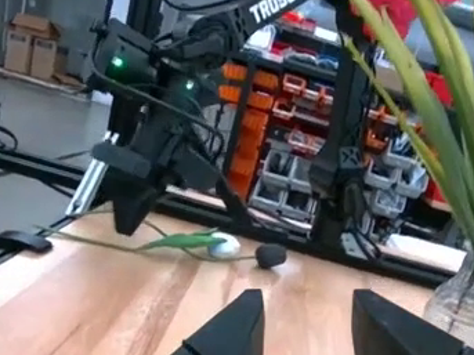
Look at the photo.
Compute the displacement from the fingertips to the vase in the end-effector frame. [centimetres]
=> Right: 20.3 centimeters, down: 20.4 centimeters, forward: 34.0 centimeters
